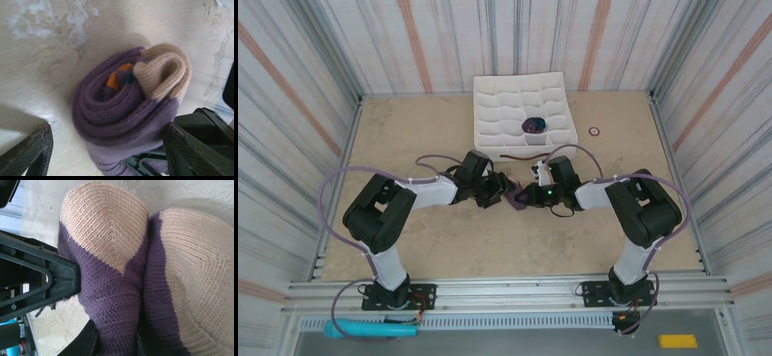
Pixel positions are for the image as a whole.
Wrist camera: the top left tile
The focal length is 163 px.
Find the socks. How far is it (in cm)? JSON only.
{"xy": [127, 101], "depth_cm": 8.4}
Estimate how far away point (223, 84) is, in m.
0.508
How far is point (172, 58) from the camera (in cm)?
7.9
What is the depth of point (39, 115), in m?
0.089
